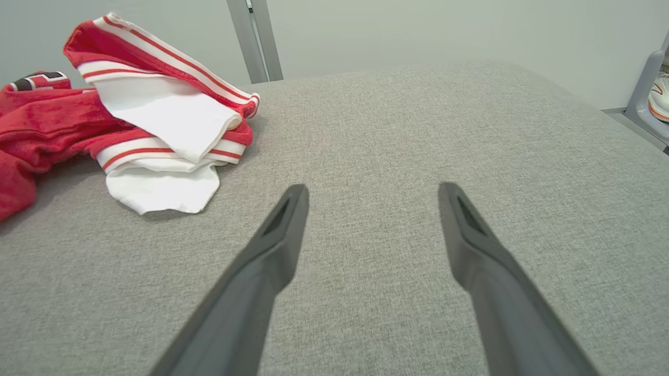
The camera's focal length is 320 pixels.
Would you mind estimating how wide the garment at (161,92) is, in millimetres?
Approx. 69 millimetres.
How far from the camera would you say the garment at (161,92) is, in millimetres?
Approx. 258 millimetres.
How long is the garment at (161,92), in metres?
Approx. 0.138 metres.
